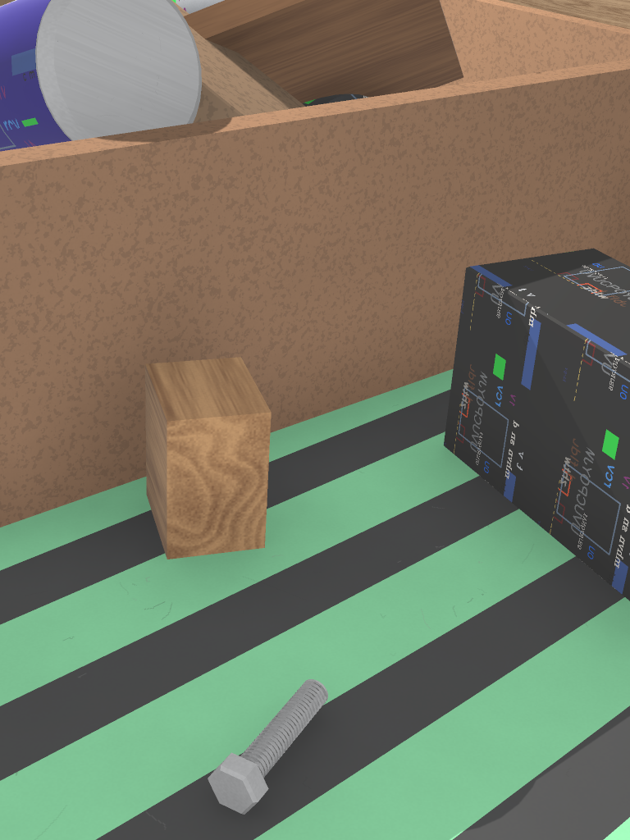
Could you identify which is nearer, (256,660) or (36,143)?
(256,660)

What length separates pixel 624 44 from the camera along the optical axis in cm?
59.3

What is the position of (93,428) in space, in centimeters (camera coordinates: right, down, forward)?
(-7.4, 0.3, 40.0)

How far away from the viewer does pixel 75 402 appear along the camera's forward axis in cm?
39.1

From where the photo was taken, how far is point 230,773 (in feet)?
0.935

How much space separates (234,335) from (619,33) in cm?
29.6

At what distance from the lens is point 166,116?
420 mm

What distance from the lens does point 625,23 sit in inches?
118.86

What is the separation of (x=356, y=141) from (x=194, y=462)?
5.43 inches

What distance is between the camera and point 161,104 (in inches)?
16.46

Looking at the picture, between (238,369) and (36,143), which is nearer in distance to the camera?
(238,369)

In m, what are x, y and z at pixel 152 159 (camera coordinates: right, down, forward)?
(-0.051, -0.082, 0.372)

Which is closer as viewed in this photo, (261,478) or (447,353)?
(261,478)

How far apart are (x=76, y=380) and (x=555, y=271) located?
0.561ft

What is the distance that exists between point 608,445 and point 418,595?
0.075 metres

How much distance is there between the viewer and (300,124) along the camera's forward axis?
0.406 m

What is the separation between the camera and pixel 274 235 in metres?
0.419

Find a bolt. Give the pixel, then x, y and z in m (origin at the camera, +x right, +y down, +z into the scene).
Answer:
[265,750], at (-0.012, 0.082, 0.295)
